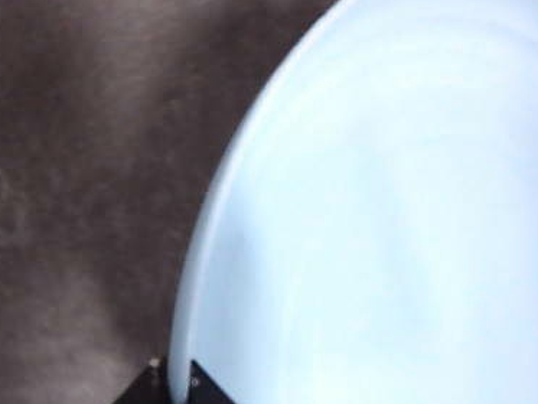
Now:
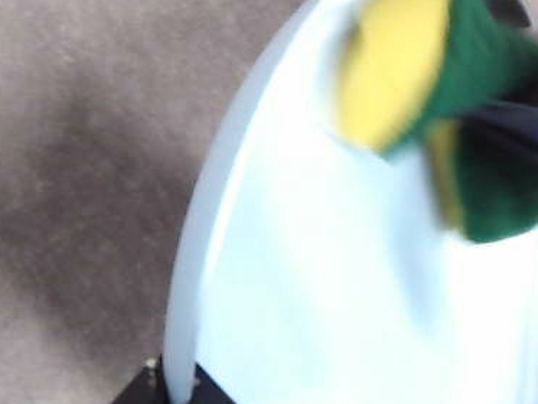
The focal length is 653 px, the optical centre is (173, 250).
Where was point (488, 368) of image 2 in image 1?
out of view
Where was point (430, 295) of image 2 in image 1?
out of view
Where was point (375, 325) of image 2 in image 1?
out of view
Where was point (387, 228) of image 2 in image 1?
out of view
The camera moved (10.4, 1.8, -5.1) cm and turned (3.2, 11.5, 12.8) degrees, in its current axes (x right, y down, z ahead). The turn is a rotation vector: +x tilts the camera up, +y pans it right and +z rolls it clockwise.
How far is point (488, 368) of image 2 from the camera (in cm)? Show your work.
Match in image 1: out of view, so can't triangulate
Estimated depth ≈ 21.8 cm
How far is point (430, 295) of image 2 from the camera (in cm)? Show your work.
Match in image 1: out of view, so can't triangulate
Estimated depth ≈ 19.1 cm
